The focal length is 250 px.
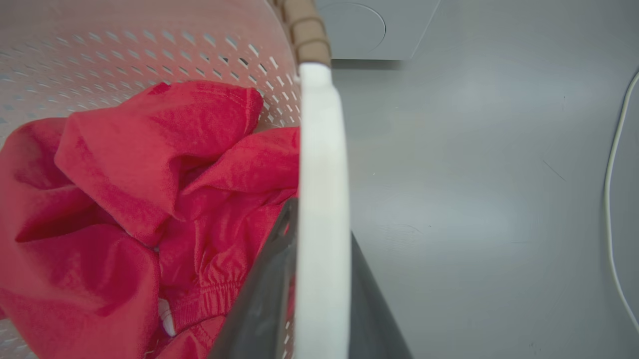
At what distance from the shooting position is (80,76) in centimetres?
17.0

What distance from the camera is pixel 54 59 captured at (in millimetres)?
160

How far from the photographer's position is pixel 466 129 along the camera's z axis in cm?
20.0
